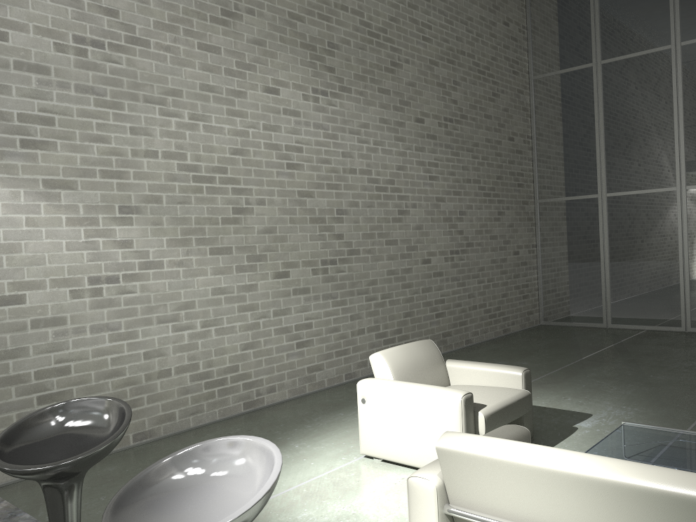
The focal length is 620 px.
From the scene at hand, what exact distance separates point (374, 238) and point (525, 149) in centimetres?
412

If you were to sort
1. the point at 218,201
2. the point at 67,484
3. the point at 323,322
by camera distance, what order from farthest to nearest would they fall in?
the point at 323,322
the point at 218,201
the point at 67,484

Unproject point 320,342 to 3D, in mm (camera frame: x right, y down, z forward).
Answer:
(-281, 823, 6315)

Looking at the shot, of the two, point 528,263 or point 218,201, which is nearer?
point 218,201

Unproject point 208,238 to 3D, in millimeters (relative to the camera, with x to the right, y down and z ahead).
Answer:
(-1192, -195, 5330)

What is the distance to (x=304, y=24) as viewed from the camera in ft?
20.5

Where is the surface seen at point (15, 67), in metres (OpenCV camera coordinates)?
(-2.23, -1.30, 4.20)

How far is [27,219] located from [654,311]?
8182mm

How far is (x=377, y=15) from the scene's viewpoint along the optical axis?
7.13 m

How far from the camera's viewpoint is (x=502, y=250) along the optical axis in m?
9.24

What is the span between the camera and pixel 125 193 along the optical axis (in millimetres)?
4771

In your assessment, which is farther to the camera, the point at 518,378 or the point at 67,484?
the point at 518,378

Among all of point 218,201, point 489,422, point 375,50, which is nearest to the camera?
point 489,422

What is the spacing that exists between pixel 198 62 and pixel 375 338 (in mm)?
3440

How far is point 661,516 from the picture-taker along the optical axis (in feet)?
6.13

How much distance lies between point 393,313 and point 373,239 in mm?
926

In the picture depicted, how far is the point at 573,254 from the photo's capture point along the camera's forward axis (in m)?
9.71

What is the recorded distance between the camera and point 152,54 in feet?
16.3

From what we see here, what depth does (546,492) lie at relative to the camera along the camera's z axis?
2114 mm

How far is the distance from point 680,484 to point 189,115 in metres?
4.50

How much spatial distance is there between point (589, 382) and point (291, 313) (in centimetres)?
297

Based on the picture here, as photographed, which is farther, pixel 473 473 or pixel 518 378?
pixel 518 378

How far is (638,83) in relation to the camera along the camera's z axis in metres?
8.95
